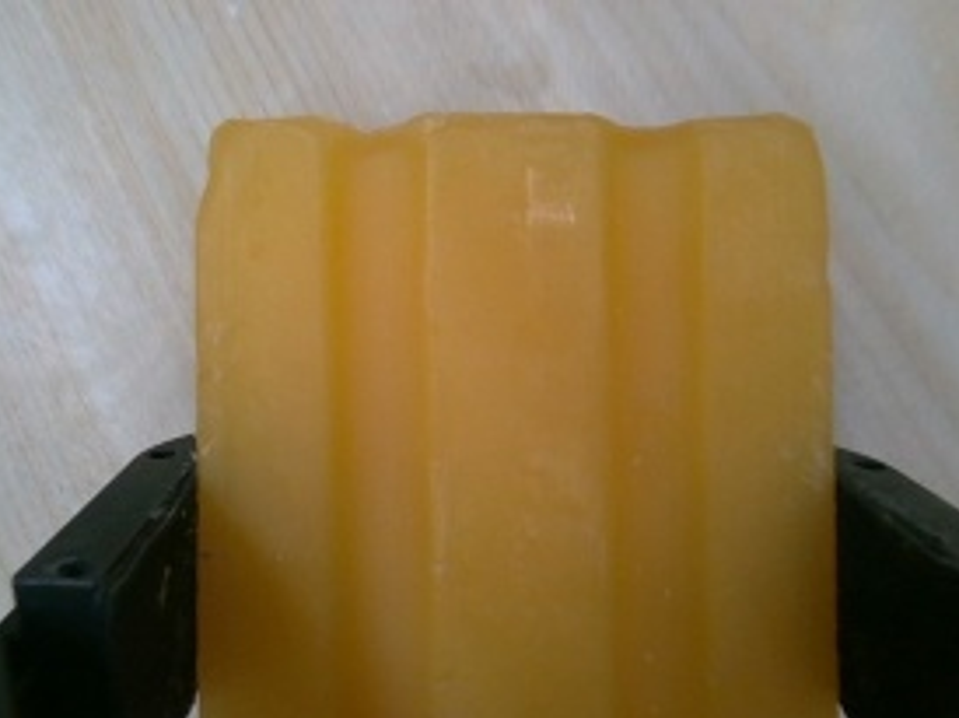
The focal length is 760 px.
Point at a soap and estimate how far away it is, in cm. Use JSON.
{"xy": [519, 474], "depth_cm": 7.5}
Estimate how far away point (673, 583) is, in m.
0.078
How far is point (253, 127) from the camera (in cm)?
7.8
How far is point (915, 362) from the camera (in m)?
0.118
